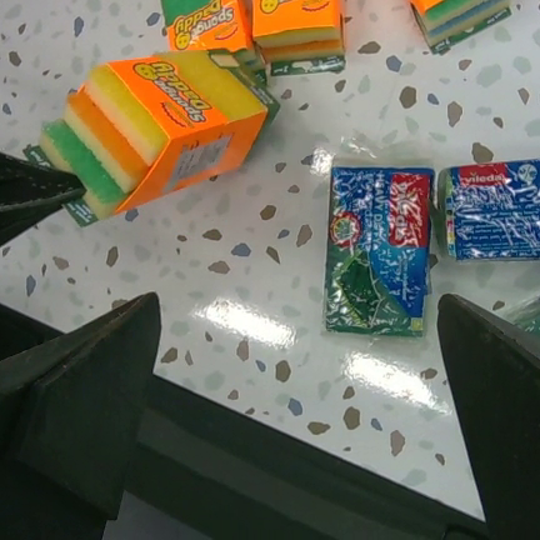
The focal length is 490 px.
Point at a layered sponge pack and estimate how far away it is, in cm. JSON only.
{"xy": [158, 124], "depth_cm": 29.6}
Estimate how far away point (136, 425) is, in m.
0.129
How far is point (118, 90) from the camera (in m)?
0.301
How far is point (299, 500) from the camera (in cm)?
41.4
